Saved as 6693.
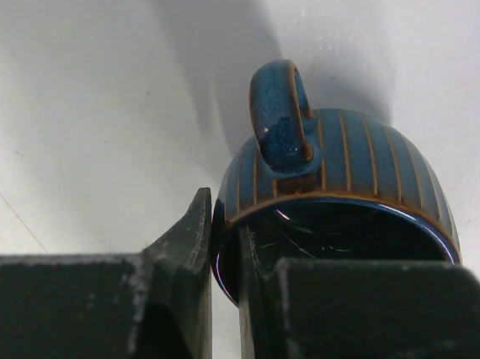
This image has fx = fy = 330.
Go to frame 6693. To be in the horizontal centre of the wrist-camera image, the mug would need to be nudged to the left.
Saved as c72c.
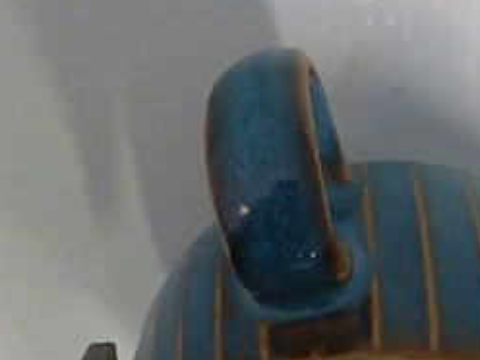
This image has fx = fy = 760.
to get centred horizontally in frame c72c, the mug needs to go left.
